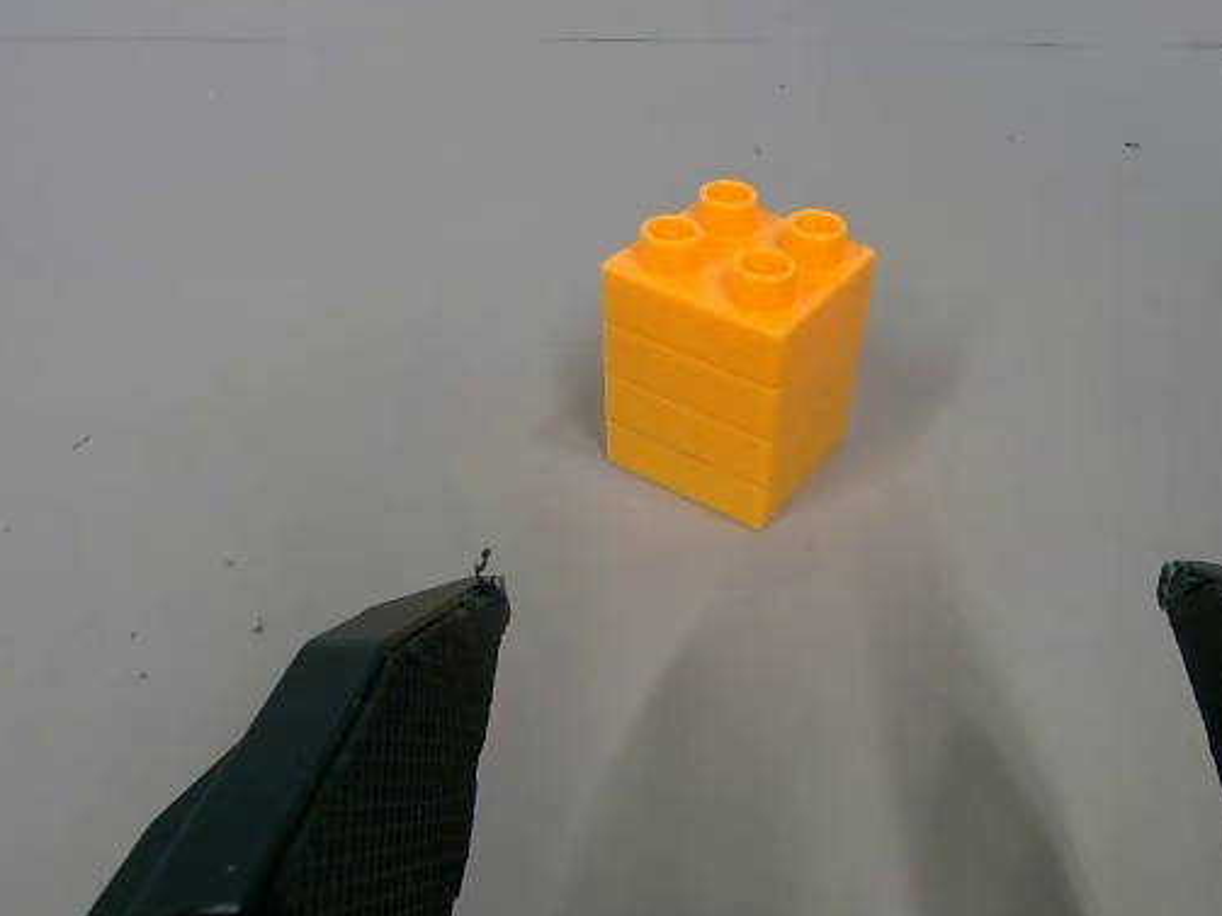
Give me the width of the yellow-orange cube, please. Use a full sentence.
The real-world width of the yellow-orange cube is close to 43 mm.
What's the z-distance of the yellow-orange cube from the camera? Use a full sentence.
The range from the camera to the yellow-orange cube is 138 mm.
